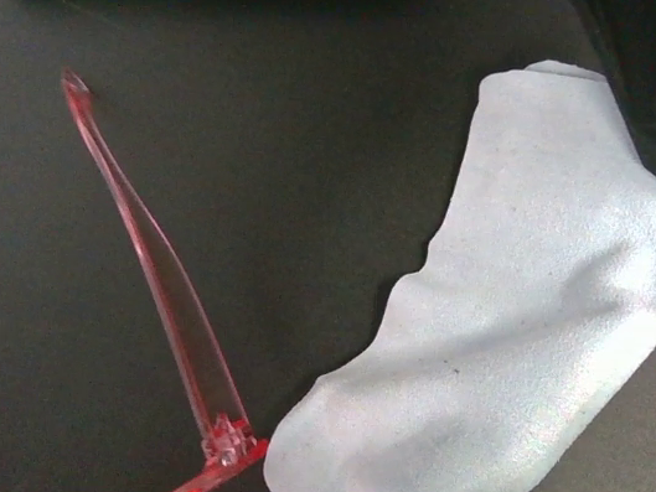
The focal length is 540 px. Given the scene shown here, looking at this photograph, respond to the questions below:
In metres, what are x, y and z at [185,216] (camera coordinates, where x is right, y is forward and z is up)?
(-0.044, 0.182, 0.009)

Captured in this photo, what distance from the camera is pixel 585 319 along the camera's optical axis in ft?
0.365

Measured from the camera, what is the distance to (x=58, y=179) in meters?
0.200

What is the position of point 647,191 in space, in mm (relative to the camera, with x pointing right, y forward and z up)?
(71, 111, 12)

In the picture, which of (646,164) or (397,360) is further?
(397,360)

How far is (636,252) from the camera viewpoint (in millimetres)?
110

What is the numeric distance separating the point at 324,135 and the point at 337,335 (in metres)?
0.061

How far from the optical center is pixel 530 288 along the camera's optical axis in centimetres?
12.5

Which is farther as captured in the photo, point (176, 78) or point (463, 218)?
point (176, 78)

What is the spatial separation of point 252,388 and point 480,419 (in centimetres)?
7.6

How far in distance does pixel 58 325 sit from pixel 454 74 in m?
0.151

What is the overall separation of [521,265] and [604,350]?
30mm

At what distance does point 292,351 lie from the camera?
16.3 cm

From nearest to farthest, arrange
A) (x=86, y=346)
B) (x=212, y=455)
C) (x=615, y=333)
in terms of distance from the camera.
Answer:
(x=615, y=333), (x=212, y=455), (x=86, y=346)

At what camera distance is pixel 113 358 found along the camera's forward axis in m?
0.182

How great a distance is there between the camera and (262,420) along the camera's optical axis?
6.41 inches

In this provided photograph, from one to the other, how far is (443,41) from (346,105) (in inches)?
1.39

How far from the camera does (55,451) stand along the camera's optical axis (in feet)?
0.603

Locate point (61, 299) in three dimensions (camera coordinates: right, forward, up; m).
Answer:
(-0.087, 0.192, -0.018)

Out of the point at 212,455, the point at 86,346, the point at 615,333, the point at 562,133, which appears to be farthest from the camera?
the point at 86,346

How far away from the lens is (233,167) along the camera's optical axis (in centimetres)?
17.9

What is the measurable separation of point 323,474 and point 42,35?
0.183 metres

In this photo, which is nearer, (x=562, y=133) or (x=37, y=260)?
(x=562, y=133)
